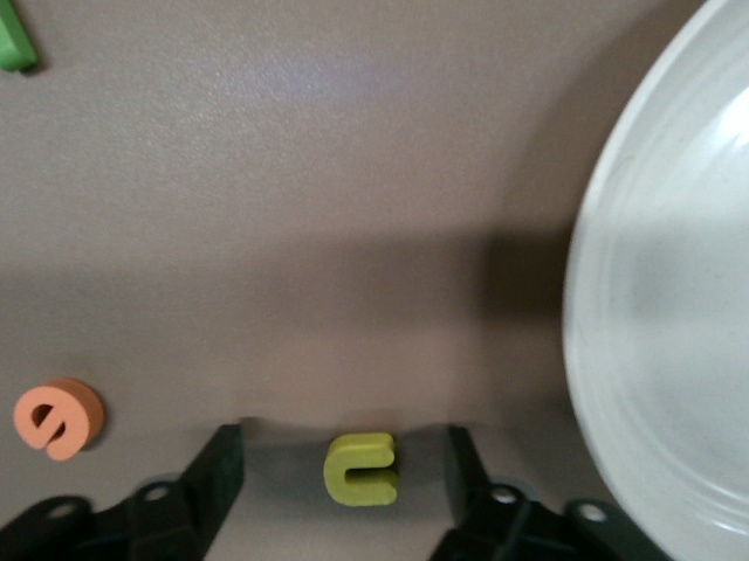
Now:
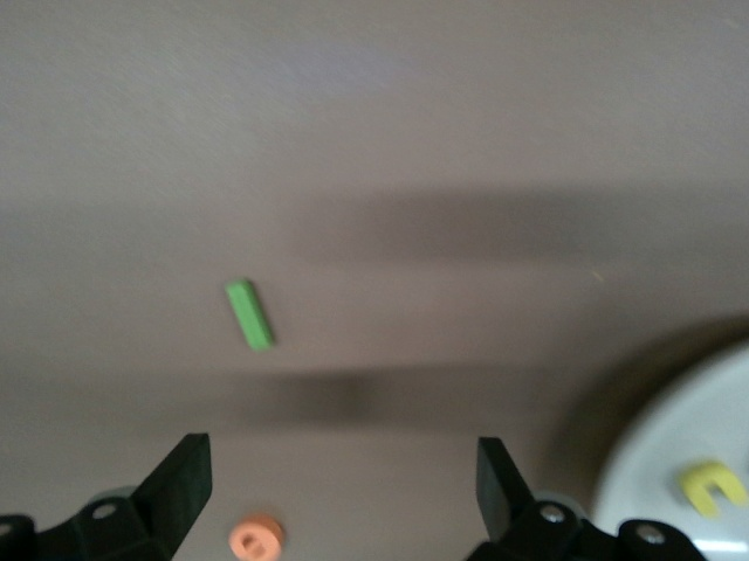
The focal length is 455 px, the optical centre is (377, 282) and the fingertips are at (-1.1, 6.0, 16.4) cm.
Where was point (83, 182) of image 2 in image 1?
out of view
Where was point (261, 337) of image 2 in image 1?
[13, 48]
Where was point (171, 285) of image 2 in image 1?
out of view
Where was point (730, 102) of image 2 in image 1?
out of view
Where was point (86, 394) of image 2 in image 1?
out of view
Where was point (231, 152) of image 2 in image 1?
out of view
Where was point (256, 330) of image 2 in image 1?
[5, 37]
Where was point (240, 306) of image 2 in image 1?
out of view
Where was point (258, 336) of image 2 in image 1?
[7, 45]
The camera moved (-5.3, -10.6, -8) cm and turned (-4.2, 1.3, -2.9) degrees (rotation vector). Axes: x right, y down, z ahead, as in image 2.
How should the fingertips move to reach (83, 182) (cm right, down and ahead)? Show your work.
Same point in image 1: out of view, so can't triangulate
Estimated depth ≈ 19.3 cm
Right of the camera = (x - centre x) × depth / focal length = (83 - 377) × 19.3 / 455 = -12.5 cm
Down from the camera = (y - centre y) × depth / focal length = (182 - 282) × 19.3 / 455 = -4.2 cm
Offset = (right, down, depth) - fingertips = (-12.5, -4.2, 19.3) - (-1.1, 6.0, 16.4) = (-11.4, -10.2, 2.9) cm
Is that point where the fingertips would close? no
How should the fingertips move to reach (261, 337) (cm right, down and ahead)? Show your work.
Same point in image 1: (13, 48)
Lens distortion: small
Without the rotation = (13, 48) rotated by (4.2, -1.3, 2.9) degrees = (-7, -21)
Parallax in y = -21 - 337 = -358 px
Pixels from centre = -21 - 282 = -303 px
Depth = (focal length × move down - pixels from centre × move ahead) / parallax = (455 × (-10.6) - (-303) × (-8)) / (-358) = (-4823 - 2424) / (-358) = -7247 / (-358) = 20.2 cm
Right of the camera = (x - centre x) × depth / focal length = (261 - 377) × 20.2 / 455 = -5.1 cm
Down from the camera = (y - centre y) × depth / focal length = (337 - 282) × 20.2 / 455 = 2.4 cm
Offset = (right, down, depth) - fingertips = (-5.1, 2.4, 20.2) - (-1.1, 6.0, 16.4) = (-4.0, -3.6, 3.8) cm
Is that point where the fingertips would close? no
